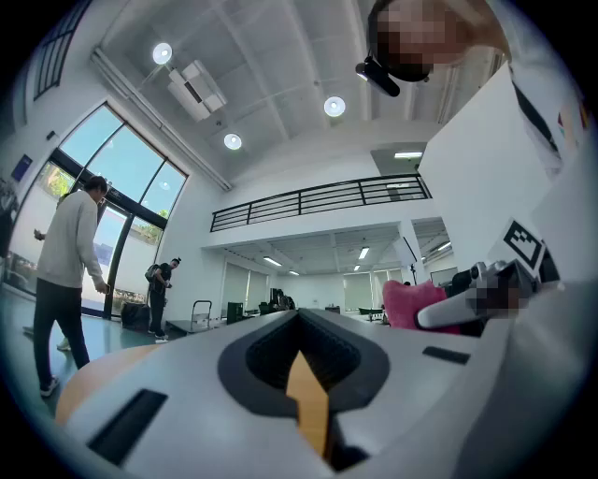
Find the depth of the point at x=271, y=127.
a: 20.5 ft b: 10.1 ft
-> b
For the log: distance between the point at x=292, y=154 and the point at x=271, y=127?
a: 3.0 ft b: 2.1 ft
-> a
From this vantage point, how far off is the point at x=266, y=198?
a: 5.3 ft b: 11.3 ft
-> b
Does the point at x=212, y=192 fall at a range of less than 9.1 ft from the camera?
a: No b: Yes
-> a
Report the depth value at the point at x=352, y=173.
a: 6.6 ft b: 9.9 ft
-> b
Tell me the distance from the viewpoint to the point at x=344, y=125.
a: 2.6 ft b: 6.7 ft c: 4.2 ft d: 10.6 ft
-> d
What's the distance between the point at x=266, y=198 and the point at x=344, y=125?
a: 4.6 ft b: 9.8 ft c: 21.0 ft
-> b
